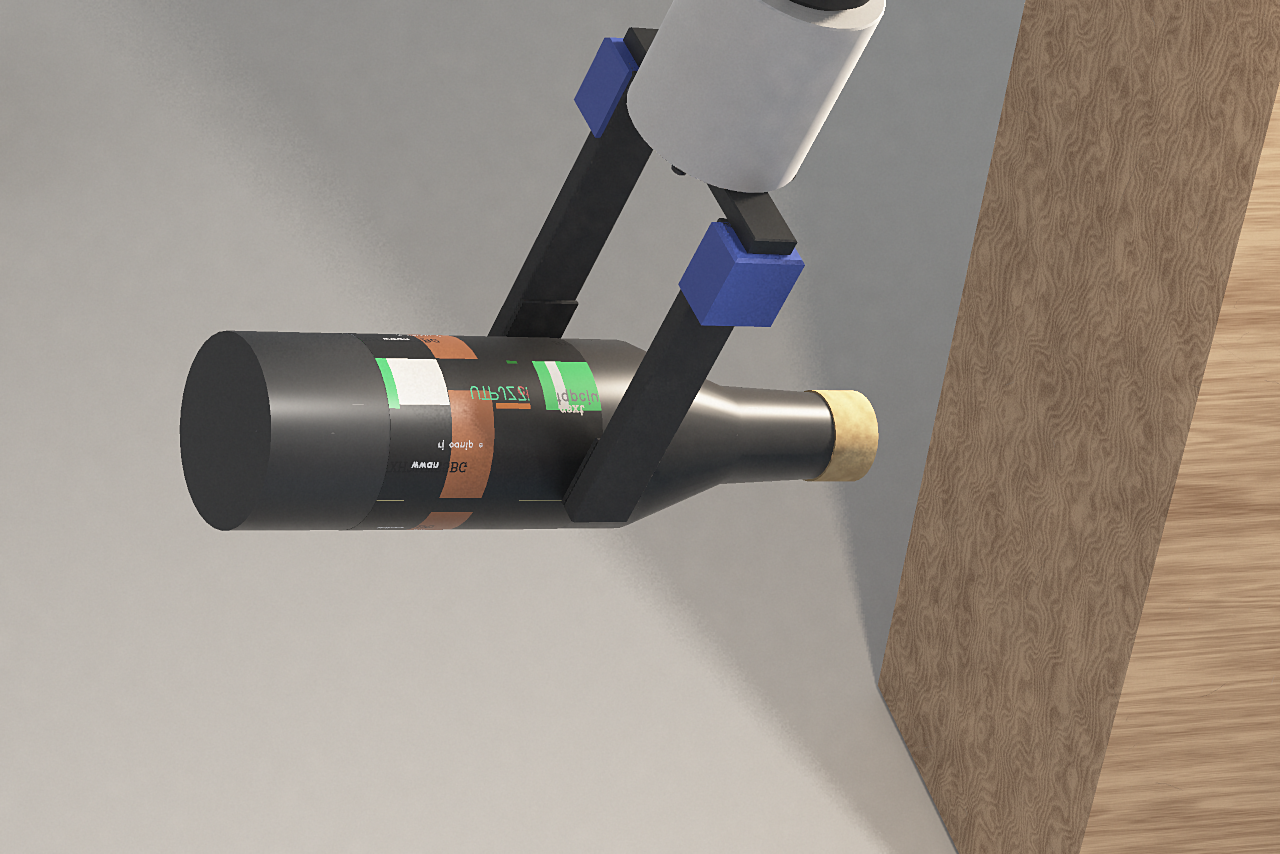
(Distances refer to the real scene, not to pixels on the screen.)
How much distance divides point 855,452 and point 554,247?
0.430ft

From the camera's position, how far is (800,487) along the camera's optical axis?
2.84 m

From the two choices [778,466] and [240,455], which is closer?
[240,455]

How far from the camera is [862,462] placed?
53.02 inches

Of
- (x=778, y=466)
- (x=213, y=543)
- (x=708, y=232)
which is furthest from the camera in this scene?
(x=213, y=543)

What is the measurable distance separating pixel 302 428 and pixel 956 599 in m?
1.35

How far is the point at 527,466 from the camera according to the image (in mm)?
1259

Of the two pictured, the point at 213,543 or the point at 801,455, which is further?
the point at 213,543

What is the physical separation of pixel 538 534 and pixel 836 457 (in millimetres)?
1426

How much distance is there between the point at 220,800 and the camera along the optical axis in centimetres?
249.4

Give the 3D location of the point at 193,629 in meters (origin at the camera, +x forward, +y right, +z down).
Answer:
(2.626, -0.284, 0.129)

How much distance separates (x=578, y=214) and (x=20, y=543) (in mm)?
1457

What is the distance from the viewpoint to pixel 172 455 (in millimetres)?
2775

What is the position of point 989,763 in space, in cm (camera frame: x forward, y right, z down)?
(248.6, 21.1, 20.3)

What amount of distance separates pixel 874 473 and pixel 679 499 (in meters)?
1.57

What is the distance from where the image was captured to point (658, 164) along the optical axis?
10.398ft

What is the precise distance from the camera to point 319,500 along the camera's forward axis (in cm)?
122.7

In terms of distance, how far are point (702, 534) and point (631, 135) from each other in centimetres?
153.4

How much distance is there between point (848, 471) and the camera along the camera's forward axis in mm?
1347

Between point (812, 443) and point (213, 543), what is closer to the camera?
point (812, 443)

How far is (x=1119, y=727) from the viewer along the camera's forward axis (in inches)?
90.79

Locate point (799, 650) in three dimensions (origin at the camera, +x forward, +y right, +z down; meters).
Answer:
(2.694, 0.104, 0.146)

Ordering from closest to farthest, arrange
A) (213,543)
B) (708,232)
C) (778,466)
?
(708,232), (778,466), (213,543)
